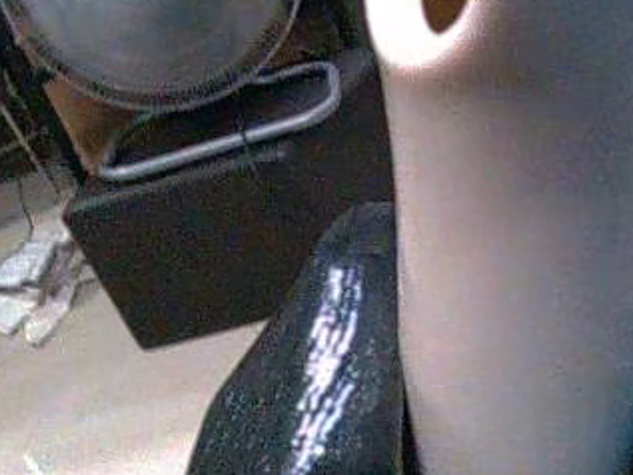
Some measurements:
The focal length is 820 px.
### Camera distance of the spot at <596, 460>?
The depth is 6.2cm.

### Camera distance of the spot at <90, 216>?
The depth is 120.3cm.

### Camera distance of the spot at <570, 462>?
The depth is 6.1cm.

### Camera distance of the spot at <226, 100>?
The depth is 128.1cm.

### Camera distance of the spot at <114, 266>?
The depth is 125.3cm.

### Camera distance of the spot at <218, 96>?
The depth is 116.7cm.

